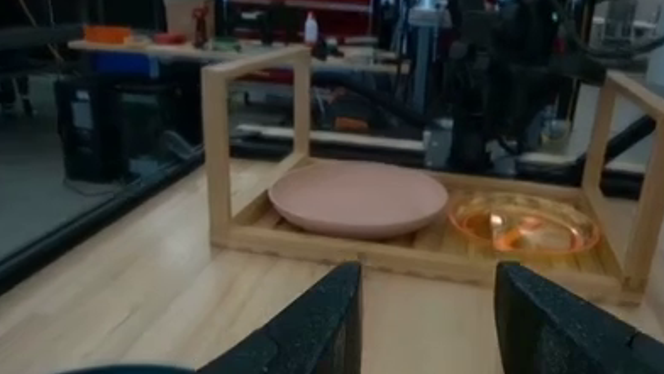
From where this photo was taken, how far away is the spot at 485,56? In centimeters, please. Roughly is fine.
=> The camera is 60 cm from the spot at 485,56.
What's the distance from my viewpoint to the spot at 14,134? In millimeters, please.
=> 4094 mm.
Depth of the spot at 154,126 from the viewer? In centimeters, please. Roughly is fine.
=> Roughly 320 cm from the viewpoint.
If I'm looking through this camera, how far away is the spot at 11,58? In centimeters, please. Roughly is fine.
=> Around 392 cm.
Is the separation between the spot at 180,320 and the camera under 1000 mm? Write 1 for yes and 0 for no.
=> 1
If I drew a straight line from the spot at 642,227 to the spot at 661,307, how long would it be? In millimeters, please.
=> It's about 81 mm.
